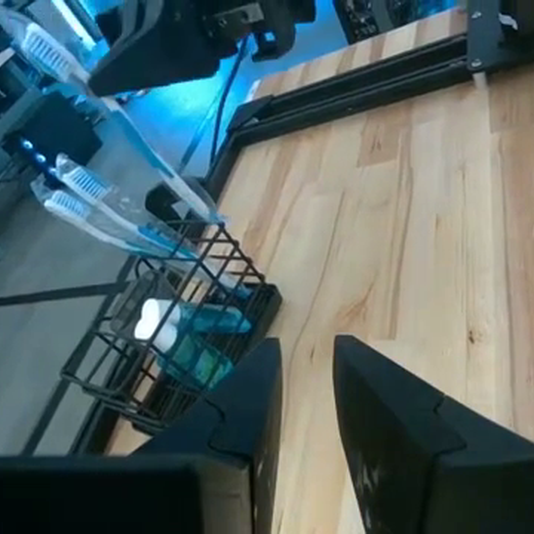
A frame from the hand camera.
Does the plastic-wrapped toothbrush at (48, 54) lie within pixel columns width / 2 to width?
no

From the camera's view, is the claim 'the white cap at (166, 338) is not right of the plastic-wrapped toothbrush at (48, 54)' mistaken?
yes

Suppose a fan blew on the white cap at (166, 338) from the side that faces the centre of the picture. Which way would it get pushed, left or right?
left

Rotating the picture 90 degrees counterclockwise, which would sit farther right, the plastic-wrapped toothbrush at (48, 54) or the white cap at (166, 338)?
the white cap

